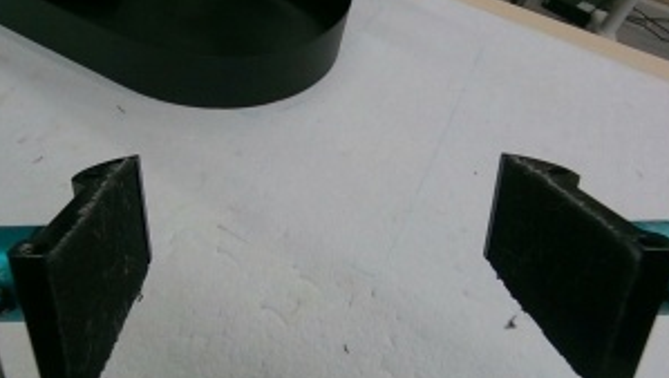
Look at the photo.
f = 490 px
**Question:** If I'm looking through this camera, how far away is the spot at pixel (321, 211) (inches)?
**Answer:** 8.2 inches

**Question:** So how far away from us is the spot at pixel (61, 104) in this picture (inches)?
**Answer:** 8.6 inches

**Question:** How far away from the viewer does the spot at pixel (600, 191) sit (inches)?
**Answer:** 10.2 inches

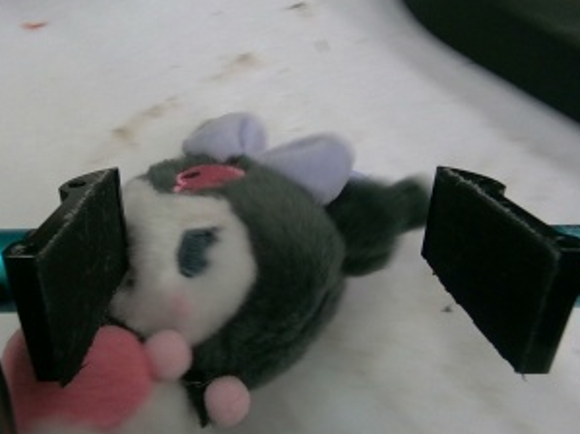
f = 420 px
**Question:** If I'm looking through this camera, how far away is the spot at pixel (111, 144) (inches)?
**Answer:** 6.6 inches

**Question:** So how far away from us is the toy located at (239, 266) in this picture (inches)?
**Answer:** 3.9 inches

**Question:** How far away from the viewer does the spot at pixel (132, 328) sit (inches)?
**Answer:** 3.3 inches

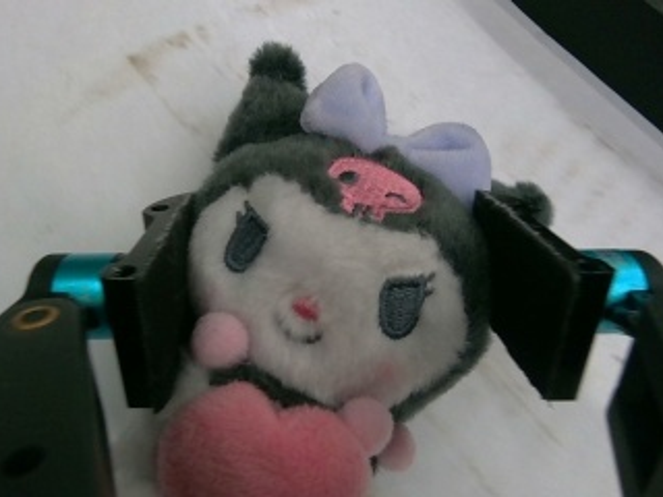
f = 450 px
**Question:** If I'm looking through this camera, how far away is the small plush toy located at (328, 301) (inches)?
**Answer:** 3.1 inches

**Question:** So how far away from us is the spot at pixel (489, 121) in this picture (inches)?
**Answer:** 6.6 inches

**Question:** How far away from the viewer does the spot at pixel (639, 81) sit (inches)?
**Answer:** 6.9 inches

